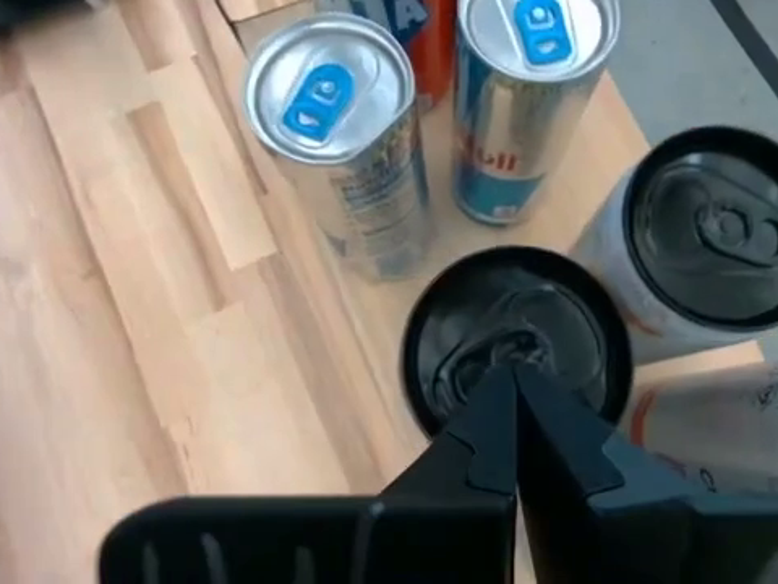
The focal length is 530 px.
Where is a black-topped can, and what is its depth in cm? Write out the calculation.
Position in the image: (704, 245)
Edge pixels: (653, 150), (762, 332)
Size in pixels = sqrt((762 - 653)^2 + (332 - 150)^2) = 212 px
Physical size ≈ 5.3 cm
Depth = focal length * physical size / size in pixels = 530 * 5.3 / 212 = 13.2 cm
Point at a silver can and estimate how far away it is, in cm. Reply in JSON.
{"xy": [329, 83], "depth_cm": 16.0}
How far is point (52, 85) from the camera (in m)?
0.460
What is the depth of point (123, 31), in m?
0.474
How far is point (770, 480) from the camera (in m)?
0.139
